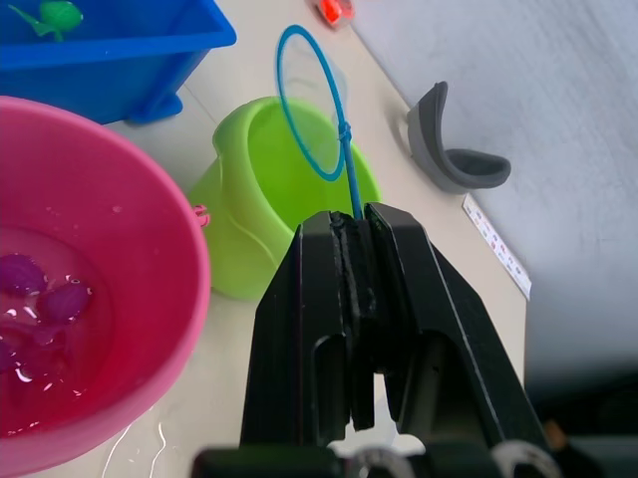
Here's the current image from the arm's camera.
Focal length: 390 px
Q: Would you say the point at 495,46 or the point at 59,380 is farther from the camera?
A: The farther one is the point at 495,46.
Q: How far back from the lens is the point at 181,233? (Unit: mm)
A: I'd estimate 164 millimeters.
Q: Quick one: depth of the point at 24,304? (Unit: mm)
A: The camera is 175 millimeters from the point at 24,304.
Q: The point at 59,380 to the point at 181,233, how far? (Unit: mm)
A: Approximately 88 millimeters.
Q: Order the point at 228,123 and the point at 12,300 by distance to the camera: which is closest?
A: The nearer one is the point at 12,300.
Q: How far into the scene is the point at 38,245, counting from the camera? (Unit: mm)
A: Its depth is about 186 millimeters.
